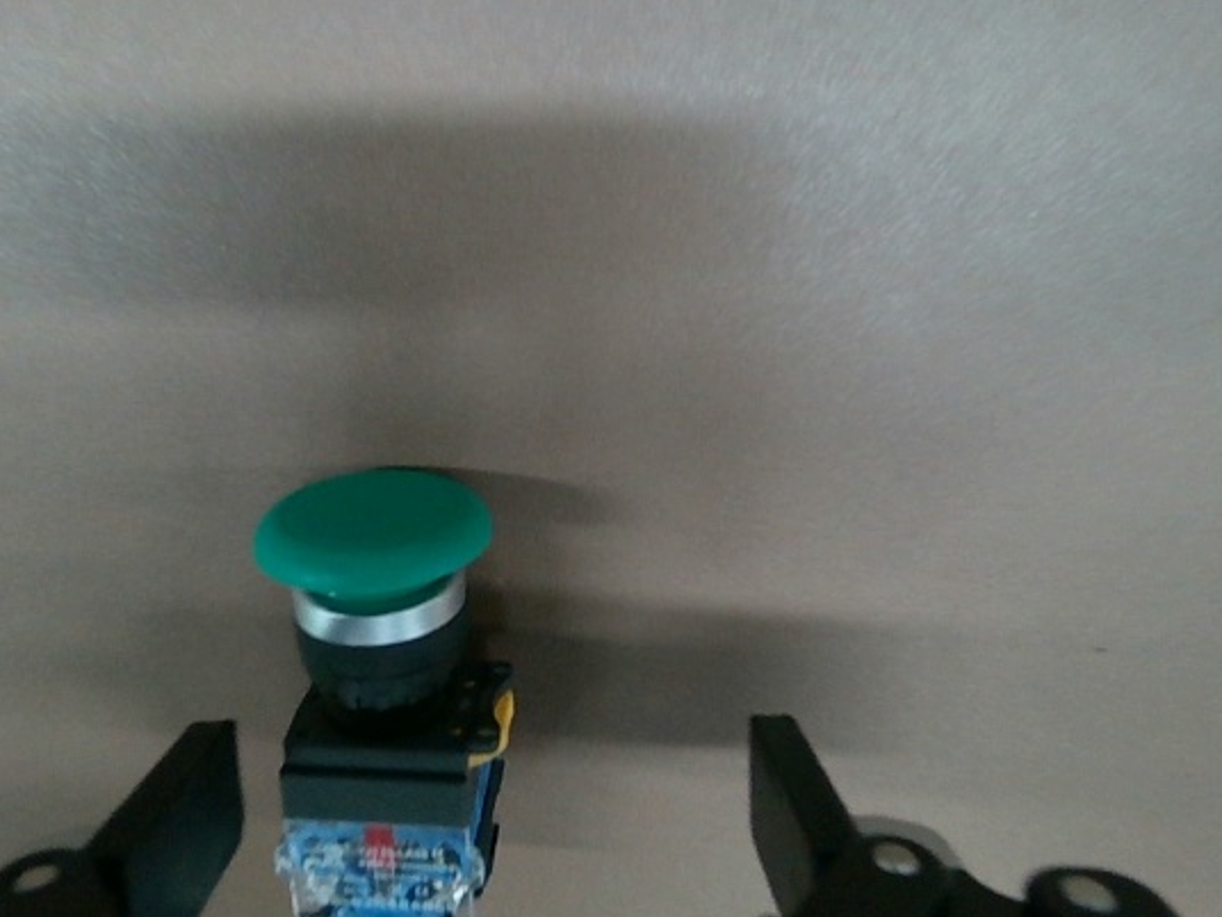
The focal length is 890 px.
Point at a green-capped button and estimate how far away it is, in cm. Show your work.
Location: (368, 541)
Edge pixels: (256, 541), (489, 541)
Size in the image = 489 − 256 = 233 px
Actual size ≈ 3.6 cm
Distance = focal length × actual size / size in the image = 890 × 3.6 / 233 = 13.8 cm
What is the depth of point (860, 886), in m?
0.100
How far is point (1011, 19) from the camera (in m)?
0.130
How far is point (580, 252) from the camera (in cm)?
14.5
